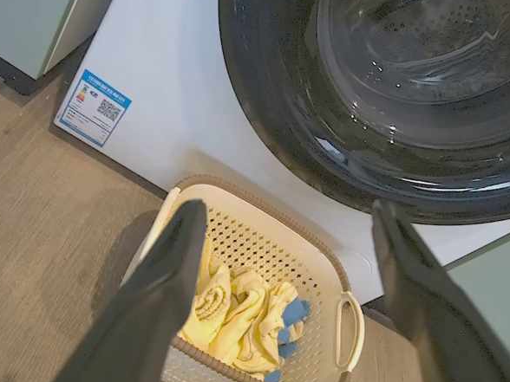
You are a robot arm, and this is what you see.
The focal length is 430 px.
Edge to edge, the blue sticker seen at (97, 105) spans 69 millimeters.
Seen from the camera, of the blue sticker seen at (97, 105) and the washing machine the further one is the blue sticker.
